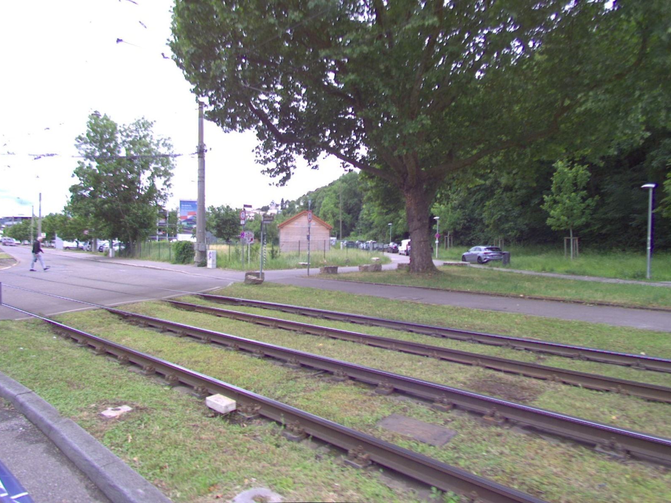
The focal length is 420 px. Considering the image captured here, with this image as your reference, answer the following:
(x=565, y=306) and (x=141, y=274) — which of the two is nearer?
(x=565, y=306)

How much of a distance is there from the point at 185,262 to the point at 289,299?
62.9ft

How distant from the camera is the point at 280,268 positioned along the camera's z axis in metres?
24.4

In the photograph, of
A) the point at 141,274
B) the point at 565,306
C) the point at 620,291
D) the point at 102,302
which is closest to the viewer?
the point at 102,302

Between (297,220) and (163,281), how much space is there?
32.0 m

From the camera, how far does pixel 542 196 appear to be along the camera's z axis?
115 ft

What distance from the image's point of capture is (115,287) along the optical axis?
1246cm

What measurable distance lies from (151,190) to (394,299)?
3658 cm

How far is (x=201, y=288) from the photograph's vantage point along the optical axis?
12989 mm

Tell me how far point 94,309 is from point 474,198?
156ft

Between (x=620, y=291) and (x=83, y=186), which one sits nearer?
(x=620, y=291)

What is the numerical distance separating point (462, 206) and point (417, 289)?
3667 cm

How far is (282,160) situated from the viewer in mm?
20757

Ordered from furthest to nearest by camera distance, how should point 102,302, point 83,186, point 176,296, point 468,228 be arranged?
point 468,228
point 83,186
point 176,296
point 102,302

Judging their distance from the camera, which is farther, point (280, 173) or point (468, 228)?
point (468, 228)

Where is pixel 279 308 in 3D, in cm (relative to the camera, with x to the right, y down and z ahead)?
(-133, 132, 990)

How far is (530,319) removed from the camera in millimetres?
8705

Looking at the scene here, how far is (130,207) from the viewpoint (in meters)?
40.7

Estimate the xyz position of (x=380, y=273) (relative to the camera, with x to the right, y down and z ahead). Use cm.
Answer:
(198, 97, 1884)

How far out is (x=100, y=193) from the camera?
38690 mm

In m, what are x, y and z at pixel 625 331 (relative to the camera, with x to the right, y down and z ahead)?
(5.04, 1.36, 7.54)

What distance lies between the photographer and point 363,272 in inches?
789

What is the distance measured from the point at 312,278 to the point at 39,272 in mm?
11453
